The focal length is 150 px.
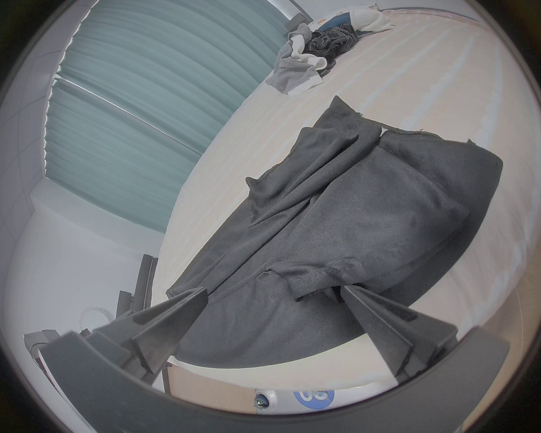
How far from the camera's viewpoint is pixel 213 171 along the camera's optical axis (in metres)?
0.570

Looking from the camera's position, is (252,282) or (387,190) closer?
(387,190)

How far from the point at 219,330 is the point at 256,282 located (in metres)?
0.105

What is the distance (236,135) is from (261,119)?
182 mm

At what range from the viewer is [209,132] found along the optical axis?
1416 millimetres

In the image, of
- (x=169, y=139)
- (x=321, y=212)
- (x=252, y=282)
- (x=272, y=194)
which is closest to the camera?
(x=321, y=212)

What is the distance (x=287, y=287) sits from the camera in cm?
13.3

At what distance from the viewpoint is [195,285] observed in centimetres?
26.9

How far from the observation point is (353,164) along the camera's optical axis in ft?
0.434

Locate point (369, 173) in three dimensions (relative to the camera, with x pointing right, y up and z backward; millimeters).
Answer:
(91, 40, -115)

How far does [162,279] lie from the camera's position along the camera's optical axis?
59.8 cm

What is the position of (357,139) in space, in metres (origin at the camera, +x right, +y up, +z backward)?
(0.094, 0.084, -0.132)

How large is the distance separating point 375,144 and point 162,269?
0.974 m

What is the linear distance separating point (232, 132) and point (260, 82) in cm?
106.1

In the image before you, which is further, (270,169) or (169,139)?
(169,139)

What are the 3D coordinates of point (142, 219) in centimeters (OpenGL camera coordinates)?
(-211.9, -4.5, -194.5)

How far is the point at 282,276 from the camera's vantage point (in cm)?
14.4

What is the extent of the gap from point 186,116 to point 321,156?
1726 mm

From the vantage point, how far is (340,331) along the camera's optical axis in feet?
0.290

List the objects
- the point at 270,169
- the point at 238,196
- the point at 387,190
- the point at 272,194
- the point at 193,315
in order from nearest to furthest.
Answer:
1. the point at 193,315
2. the point at 387,190
3. the point at 272,194
4. the point at 270,169
5. the point at 238,196

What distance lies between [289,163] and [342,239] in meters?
0.126

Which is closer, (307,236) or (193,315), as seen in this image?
(193,315)

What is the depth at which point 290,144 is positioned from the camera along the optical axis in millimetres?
239
